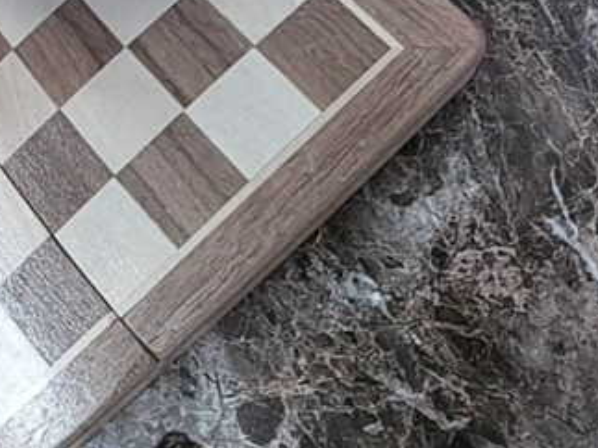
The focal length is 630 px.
Find the depth of the spot at pixel (x=302, y=210).
18.6cm from the camera.
How far off is the spot at pixel (x=417, y=100) from whoever took this picture?
Estimated at 18.8cm.
What's the camera's distance to the spot at pixel (x=537, y=382)?
Maybe 20.5cm.
